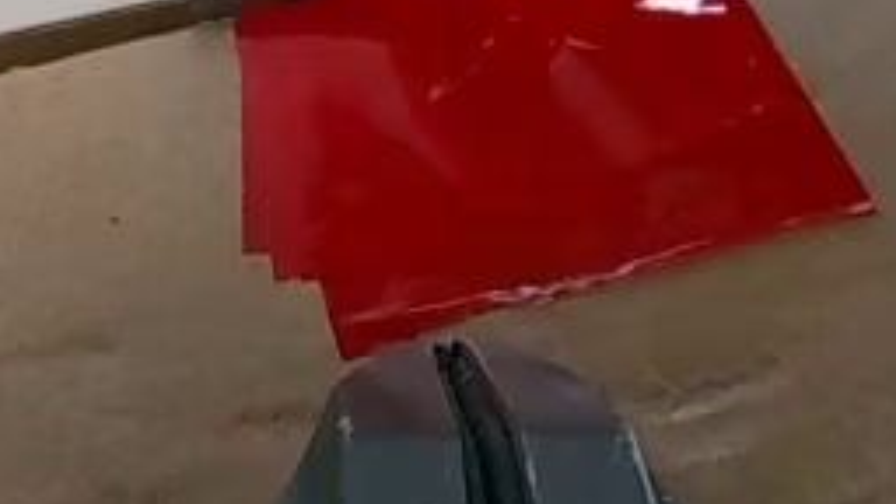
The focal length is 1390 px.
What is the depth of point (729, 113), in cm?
12.3
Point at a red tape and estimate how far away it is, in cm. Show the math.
Pixel: (530, 106)
Edges: (247, 185), (769, 38)
Apparent size = √((769 - 247)² + (185 - 38)²) = 542 px
Actual size ≈ 5.1 cm
Distance from the camera = focal length × actual size / apparent size = 1390 × 5.1 / 542 = 13.1 cm
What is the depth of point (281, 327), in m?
0.115
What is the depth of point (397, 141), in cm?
12.8
